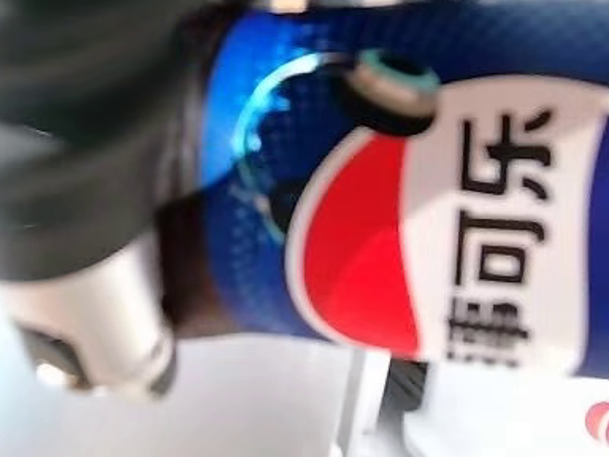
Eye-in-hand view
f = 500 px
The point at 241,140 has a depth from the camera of 0.078 m.
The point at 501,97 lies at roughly 0.071 m from the camera.
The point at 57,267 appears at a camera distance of 0.066 m.
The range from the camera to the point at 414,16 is 0.080 m.
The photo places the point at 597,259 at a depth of 0.069 m.
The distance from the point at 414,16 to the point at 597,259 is 0.043 m.
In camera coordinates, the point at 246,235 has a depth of 0.081 m.
